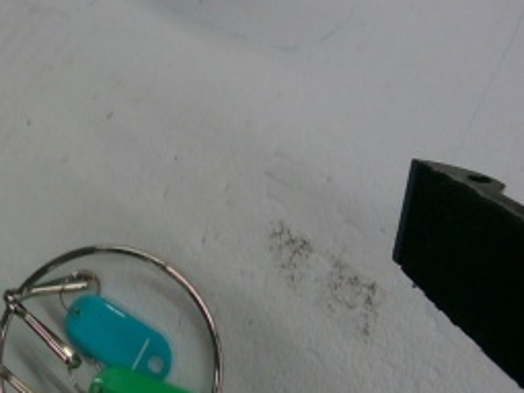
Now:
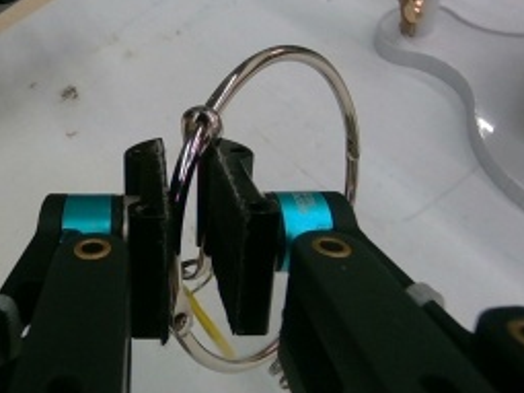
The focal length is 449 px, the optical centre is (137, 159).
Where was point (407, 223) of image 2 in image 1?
[91, 5]
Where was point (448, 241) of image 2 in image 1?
[126, 11]
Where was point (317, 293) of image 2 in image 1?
on the gripper
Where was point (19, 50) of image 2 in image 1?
out of view
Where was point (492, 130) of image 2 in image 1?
out of view
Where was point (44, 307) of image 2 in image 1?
on the gripper
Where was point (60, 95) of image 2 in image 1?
out of view
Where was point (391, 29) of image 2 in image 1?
out of view
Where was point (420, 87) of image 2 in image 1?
out of view
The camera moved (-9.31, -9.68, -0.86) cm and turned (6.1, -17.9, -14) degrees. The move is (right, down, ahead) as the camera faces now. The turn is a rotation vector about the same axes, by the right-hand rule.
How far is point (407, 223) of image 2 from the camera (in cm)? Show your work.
In image 1: (91, 5)
Lens distortion: small
Without the rotation = (91, 5) rotated by (-6.1, 17.9, 14) degrees = (264, 64)
Shift in y = 64 - 223 = -159 px
Pixels from centre = 64 - 159 = -95 px
Depth = (focal length × move down - pixels from centre × move ahead) / shift = (449 × (-9.68) - (-95) × (-0.86)) / (-159) = (-4346.32 - 81.7) / (-159) = -4428.02 / (-159) = 27.8 cm
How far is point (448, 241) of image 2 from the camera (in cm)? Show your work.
In image 1: (126, 11)
Lens distortion: small
Without the rotation = (126, 11) rotated by (-6.1, 17.9, 14) degrees = (299, 75)
Shift in y = 75 - 241 = -166 px
Pixels from centre = 75 - 159 = -84 px
Depth = (focal length × move down - pixels from centre × move ahead) / shift = (449 × (-9.68) - (-84) × (-0.86)) / (-166) = (-4346.32 - 72.24) / (-166) = -4418.56 / (-166) = 26.6 cm
